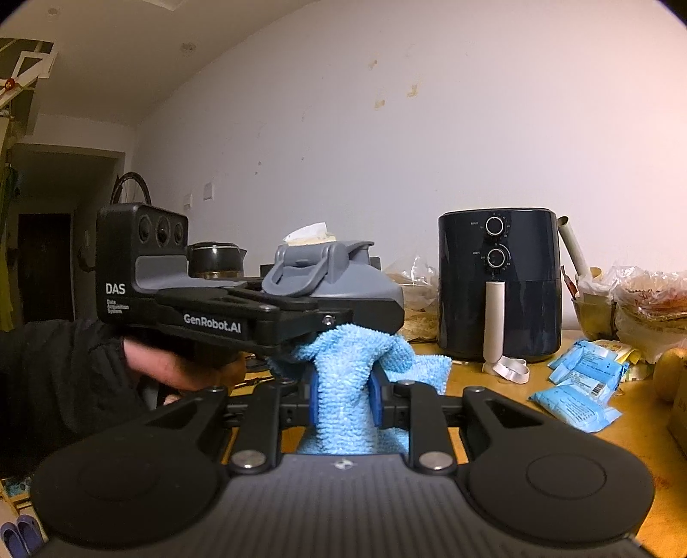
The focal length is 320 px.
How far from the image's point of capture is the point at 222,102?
5.005 feet

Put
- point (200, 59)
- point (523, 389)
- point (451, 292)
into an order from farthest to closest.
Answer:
point (200, 59), point (451, 292), point (523, 389)

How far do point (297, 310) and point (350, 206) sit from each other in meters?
1.079

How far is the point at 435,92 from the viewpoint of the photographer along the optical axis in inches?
37.06

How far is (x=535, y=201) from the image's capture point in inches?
32.52

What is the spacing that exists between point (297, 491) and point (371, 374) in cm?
7.2

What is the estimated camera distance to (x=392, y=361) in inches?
5.31

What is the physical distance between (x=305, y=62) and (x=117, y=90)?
1.683m

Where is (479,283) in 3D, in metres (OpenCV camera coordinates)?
(0.244, -0.013, 0.532)

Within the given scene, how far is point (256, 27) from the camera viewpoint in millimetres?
1338

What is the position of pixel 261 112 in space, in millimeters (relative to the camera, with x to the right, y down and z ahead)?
(-401, -885, 1368)

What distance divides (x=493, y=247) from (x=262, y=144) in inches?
49.00

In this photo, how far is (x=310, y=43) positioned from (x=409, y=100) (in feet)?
2.161

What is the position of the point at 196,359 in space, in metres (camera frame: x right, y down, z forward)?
(-0.095, 0.044, 0.189)

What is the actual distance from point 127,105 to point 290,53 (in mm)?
1668

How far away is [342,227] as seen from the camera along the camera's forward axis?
119.1cm

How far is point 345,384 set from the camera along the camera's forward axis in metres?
0.110

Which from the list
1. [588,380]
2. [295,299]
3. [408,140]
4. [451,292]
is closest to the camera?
[295,299]

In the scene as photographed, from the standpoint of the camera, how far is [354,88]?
1.102 metres

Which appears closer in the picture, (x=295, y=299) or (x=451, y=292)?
(x=295, y=299)

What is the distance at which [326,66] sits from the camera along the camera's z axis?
115.7cm

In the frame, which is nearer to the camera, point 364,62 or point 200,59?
point 364,62

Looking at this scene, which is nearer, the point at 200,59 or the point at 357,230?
the point at 357,230
